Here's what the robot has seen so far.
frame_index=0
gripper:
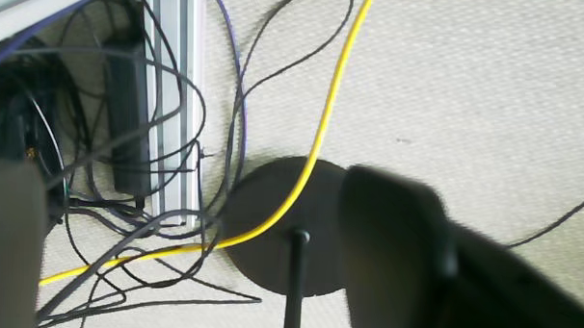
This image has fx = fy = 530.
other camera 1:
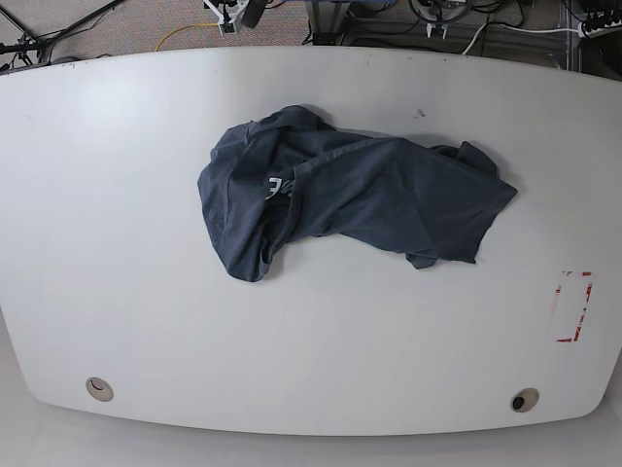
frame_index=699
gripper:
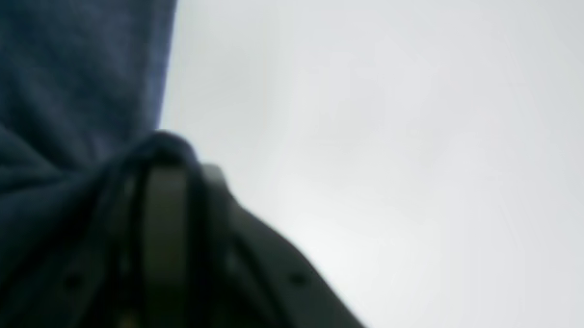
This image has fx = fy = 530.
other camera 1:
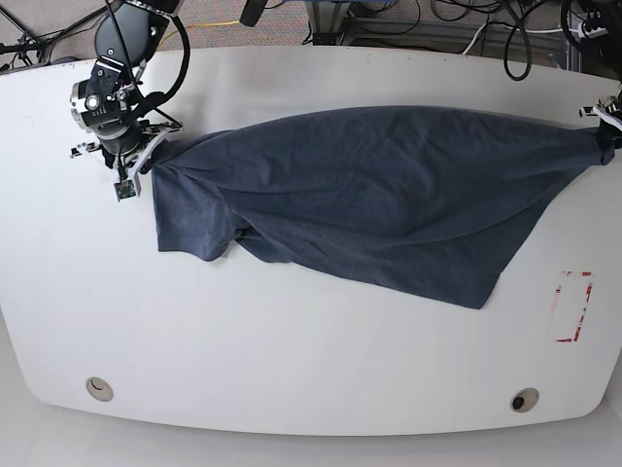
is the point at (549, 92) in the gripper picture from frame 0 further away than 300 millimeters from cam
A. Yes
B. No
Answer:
A.
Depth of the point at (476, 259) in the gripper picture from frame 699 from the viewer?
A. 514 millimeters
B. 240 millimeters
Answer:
B.
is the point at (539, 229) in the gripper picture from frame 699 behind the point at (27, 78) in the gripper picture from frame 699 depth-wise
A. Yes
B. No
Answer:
A.
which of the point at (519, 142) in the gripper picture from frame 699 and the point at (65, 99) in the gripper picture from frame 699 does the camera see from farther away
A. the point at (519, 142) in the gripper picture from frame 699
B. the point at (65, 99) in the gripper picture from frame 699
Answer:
A.
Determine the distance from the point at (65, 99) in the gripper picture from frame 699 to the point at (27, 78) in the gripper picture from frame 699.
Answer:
11 millimeters.
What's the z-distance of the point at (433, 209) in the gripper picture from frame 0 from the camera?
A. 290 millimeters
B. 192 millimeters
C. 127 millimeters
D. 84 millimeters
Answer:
D.
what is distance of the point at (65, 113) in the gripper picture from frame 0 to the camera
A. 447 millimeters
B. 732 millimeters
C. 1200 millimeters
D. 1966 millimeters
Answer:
B.
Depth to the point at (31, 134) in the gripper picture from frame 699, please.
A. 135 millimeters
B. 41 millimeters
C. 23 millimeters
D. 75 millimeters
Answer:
A.
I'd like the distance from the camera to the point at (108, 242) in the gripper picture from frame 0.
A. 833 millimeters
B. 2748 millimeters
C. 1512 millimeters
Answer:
A.
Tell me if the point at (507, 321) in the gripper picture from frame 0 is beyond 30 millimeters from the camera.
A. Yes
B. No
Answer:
A.
